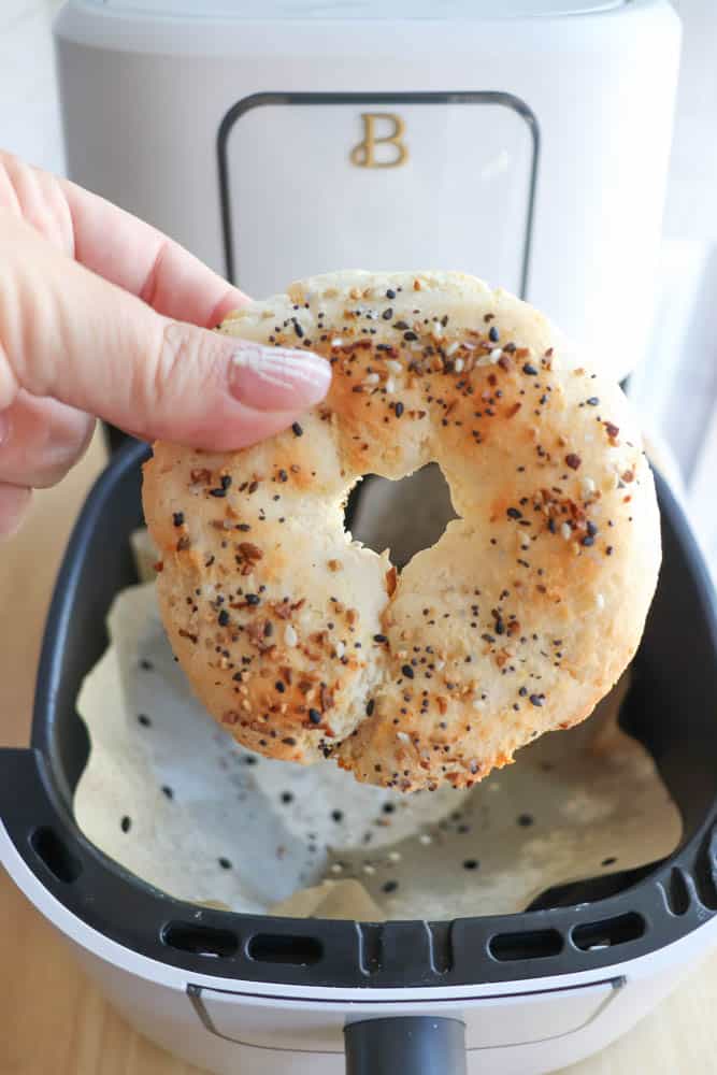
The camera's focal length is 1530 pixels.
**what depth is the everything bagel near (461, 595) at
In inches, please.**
12.8

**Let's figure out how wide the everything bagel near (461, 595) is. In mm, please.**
109

